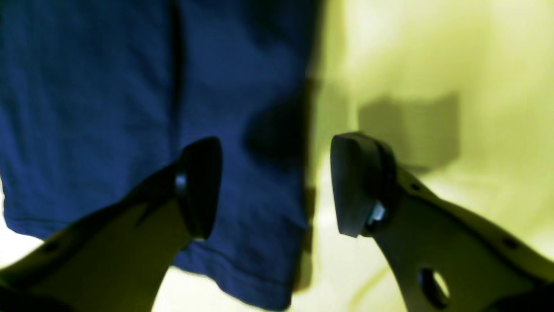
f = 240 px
**Question:** Which one is more distant from the lens: the spot at pixel [540, 204] or the T-shirt at [108, 108]?
[A] the spot at pixel [540, 204]
[B] the T-shirt at [108, 108]
**Answer:** B

**Question:** What is the depth value of the spot at pixel [412, 106]?
[A] 6 cm
[B] 12 cm
**Answer:** B

**Question:** Find the depth of the spot at pixel [425, 134].
[A] 3 cm
[B] 6 cm
[C] 24 cm
[D] 12 cm
**Answer:** D

